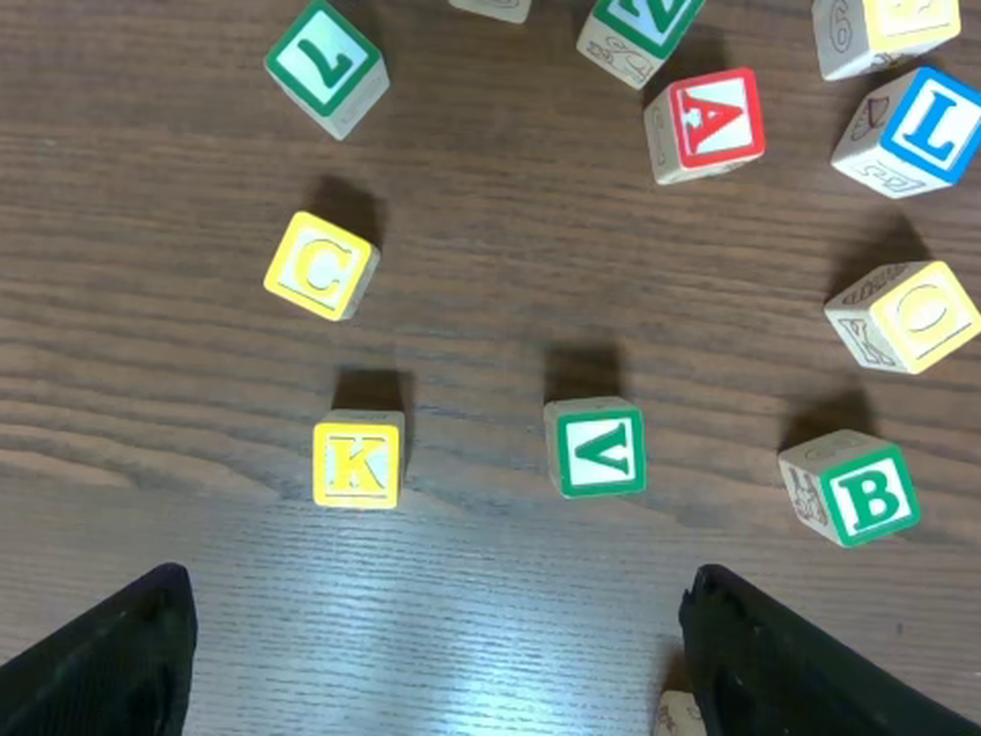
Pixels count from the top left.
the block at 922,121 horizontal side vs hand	right
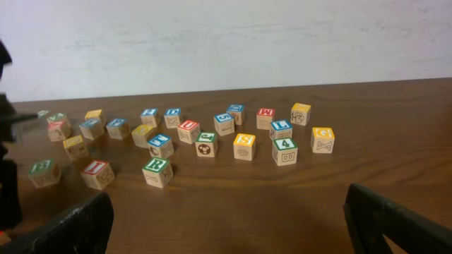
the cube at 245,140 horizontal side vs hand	right
